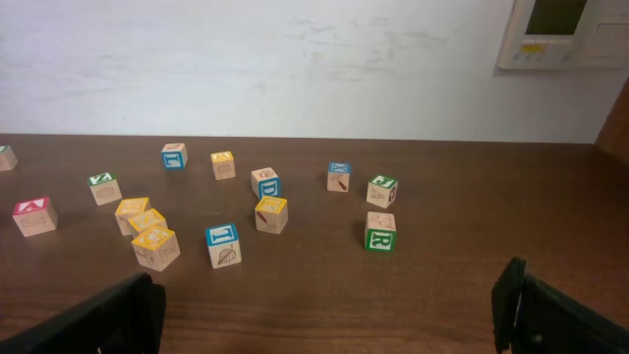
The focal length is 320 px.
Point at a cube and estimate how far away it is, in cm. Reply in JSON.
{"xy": [221, 235], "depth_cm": 32.4}
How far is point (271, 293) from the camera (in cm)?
30.1
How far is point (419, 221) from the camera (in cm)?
40.2
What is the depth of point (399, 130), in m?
0.625
